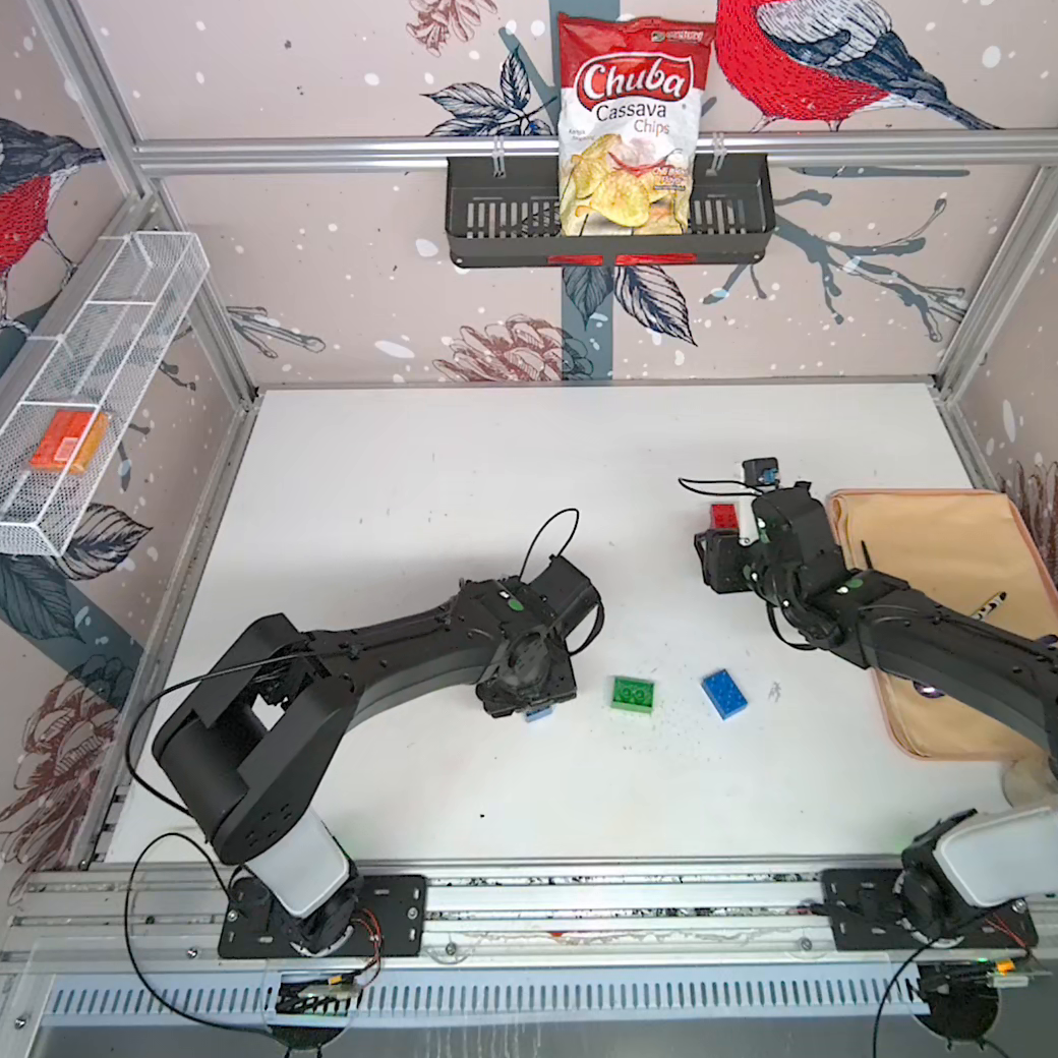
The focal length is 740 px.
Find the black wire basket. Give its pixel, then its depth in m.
(502, 211), 0.963 m
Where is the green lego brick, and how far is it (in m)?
(633, 695), 0.894 m
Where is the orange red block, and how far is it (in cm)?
(68, 442), 72.3 cm
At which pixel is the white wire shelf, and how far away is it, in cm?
(22, 484), 71.6 cm
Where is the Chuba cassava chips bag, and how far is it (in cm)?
(631, 90), 86.4 cm
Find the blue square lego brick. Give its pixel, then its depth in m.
(724, 695), 0.877 m
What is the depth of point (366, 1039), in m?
0.696
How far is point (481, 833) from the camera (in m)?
0.810
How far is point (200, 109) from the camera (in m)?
0.914
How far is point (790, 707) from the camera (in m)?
0.886
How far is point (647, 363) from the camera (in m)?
1.258
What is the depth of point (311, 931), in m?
0.645
